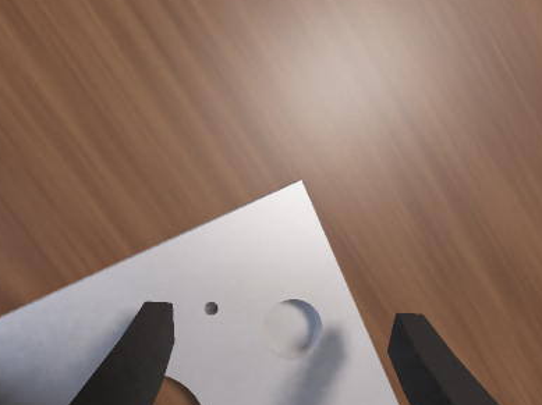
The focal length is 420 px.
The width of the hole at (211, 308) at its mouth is 0.005 m.
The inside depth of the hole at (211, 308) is 0.008 m.
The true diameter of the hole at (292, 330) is 0.023 m.
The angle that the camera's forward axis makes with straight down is 10°.
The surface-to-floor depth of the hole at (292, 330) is 0.009 m.
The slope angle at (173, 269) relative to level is 0°.
